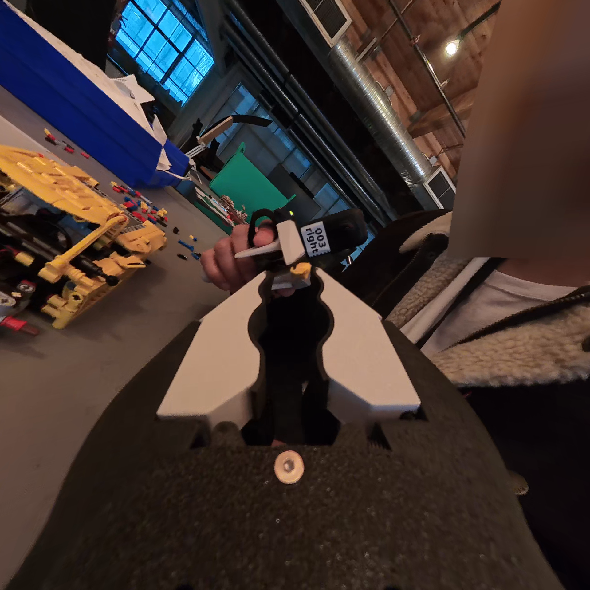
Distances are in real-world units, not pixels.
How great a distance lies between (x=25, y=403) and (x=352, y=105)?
4.28 m

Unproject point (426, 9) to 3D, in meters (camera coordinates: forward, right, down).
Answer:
(2.567, 1.362, -2.959)

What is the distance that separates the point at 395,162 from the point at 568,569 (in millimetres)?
4357

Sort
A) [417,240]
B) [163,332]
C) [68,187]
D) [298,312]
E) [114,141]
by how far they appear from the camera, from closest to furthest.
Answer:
[68,187] < [163,332] < [417,240] < [298,312] < [114,141]

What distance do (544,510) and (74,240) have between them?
37.1cm

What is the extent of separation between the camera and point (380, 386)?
0.07 metres

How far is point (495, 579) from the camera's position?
0.04 metres

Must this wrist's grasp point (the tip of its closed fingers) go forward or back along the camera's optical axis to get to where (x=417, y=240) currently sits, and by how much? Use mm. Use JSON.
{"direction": "forward", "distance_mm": 188}

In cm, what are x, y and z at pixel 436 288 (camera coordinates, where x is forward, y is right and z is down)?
(29.4, 16.8, -0.8)

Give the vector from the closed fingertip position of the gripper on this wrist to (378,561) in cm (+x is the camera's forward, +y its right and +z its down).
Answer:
(-11.4, 1.3, 5.6)

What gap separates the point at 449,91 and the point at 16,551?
14.572ft

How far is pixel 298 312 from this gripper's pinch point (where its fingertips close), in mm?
247

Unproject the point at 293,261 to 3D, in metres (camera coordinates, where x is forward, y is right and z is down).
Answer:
(0.165, -0.001, -0.022)

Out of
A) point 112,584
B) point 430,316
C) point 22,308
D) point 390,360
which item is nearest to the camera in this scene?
point 112,584

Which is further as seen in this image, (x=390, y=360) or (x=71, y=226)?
(x=71, y=226)

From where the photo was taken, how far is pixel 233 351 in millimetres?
81

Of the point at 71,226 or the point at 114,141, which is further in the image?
the point at 114,141

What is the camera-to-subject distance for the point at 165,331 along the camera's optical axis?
0.797 feet

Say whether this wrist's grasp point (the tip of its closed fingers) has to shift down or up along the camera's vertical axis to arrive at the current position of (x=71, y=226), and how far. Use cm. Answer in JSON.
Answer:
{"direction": "up", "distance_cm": 3.9}

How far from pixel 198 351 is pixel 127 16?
7.67m

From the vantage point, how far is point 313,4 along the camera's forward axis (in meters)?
2.61

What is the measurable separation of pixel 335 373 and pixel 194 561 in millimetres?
48

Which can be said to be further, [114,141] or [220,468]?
[114,141]

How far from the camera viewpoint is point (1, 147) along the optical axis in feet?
0.52

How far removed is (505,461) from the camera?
17.4 centimetres

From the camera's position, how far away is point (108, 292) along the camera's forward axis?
0.21 metres

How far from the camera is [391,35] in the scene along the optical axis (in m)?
3.03
